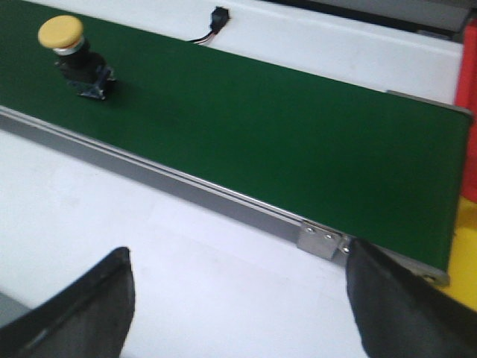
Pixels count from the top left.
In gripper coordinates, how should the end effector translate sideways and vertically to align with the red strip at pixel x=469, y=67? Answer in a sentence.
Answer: To center the red strip at pixel x=469, y=67 on the tool axis, the gripper moves 9.8 inches to the right and 1.3 inches up.
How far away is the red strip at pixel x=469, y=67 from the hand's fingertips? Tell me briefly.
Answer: About 16.1 inches straight-line.
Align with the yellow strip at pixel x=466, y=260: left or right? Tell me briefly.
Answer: Right, I think.
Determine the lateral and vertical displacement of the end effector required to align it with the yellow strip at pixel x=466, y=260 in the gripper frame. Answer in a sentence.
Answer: Go 8.1 inches to the right and 4.9 inches down.
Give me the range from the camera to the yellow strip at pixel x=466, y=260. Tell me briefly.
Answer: Around 13.3 inches.
